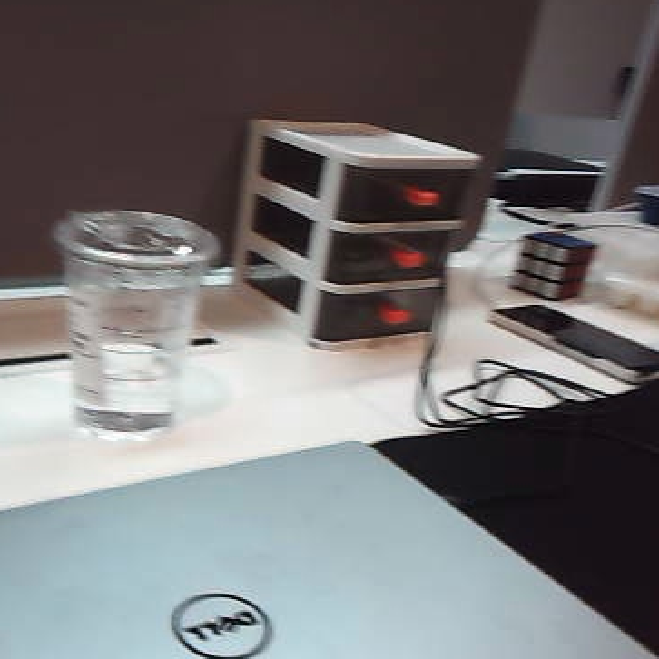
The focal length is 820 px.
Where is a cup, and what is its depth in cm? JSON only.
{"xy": [135, 265], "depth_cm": 44.1}
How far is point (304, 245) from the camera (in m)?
0.681
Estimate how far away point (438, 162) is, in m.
0.643
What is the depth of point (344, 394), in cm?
60.6
